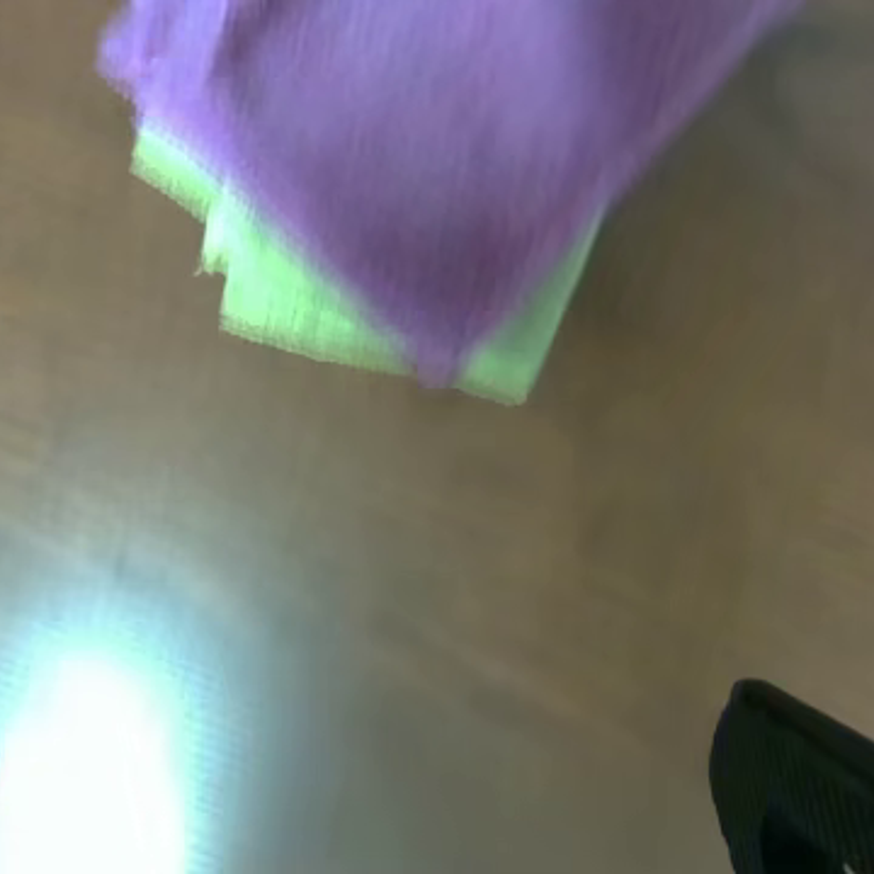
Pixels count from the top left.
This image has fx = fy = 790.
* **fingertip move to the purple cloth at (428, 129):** Right 22 mm; up 54 mm; forward 147 mm.
